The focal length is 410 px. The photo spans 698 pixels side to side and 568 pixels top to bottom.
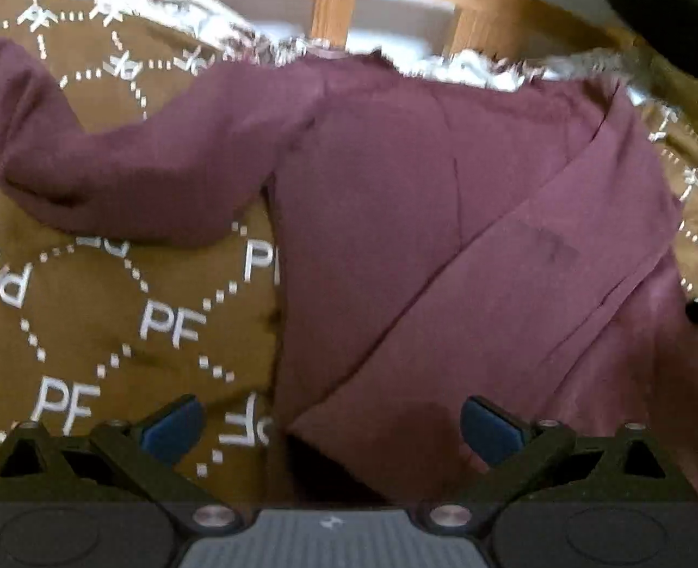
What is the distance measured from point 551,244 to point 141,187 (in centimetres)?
28.5

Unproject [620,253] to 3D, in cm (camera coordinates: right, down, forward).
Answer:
(22.5, -2.7, 28.1)

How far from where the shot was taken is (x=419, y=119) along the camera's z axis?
0.982 feet

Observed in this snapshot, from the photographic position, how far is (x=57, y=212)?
18.2 cm

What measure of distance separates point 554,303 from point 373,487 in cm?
16.5

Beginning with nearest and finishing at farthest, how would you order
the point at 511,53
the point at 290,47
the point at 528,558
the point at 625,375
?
1. the point at 528,558
2. the point at 625,375
3. the point at 290,47
4. the point at 511,53

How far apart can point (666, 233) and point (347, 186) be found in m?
0.285

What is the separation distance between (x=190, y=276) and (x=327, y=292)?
0.077 metres

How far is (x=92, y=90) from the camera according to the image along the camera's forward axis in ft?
0.764

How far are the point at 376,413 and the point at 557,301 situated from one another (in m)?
0.147

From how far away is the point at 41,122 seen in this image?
0.175m

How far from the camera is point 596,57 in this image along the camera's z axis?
413 mm

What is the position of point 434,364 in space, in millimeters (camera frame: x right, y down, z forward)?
(43, 39, 196)

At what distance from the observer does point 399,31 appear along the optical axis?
465 mm

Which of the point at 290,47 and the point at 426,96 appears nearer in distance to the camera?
the point at 426,96

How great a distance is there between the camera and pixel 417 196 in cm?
26.7

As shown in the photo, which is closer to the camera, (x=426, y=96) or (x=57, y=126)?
(x=57, y=126)

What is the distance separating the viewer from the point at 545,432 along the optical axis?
0.285 ft

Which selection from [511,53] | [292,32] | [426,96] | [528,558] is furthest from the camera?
[511,53]

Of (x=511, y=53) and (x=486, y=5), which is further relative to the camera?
(x=511, y=53)

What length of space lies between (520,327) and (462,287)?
0.042 meters

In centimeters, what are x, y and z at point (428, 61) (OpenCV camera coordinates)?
(10.2, -27.7, 44.5)

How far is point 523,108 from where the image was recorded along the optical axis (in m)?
0.328
